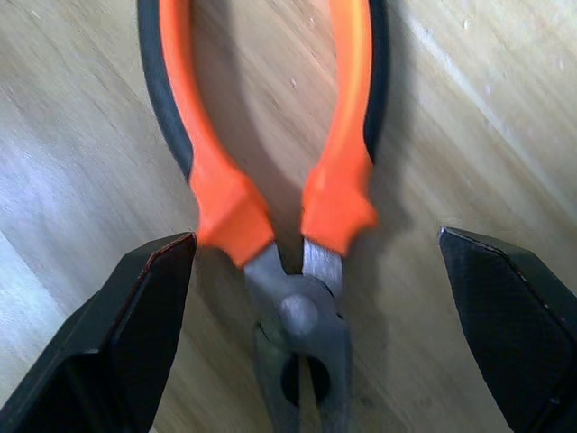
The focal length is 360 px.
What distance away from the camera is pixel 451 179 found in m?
0.111

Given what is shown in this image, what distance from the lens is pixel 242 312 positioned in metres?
0.103

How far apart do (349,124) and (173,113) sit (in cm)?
4.4

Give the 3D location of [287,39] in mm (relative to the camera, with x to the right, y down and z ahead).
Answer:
(1, -54, 109)

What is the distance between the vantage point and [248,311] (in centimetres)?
10.3

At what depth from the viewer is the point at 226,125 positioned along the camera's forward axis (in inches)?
4.19

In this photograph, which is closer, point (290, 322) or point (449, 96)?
point (290, 322)

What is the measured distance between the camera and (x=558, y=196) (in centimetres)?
11.1

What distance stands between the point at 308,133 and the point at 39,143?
8.1 centimetres

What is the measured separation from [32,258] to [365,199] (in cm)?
9.7

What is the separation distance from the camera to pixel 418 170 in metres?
0.110

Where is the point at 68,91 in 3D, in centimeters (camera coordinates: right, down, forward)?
(-6.5, -3.8, 10.8)

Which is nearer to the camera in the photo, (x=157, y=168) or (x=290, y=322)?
(x=290, y=322)

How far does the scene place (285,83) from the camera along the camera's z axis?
10.8cm

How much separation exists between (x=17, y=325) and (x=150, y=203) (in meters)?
0.051

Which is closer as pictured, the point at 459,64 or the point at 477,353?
the point at 477,353

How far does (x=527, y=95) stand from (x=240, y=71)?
9.2 cm

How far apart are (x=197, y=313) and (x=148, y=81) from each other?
65 millimetres

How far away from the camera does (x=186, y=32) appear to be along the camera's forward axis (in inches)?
3.74

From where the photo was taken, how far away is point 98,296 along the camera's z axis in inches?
2.55

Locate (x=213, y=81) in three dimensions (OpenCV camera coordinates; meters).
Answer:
(-0.021, -0.040, 0.107)
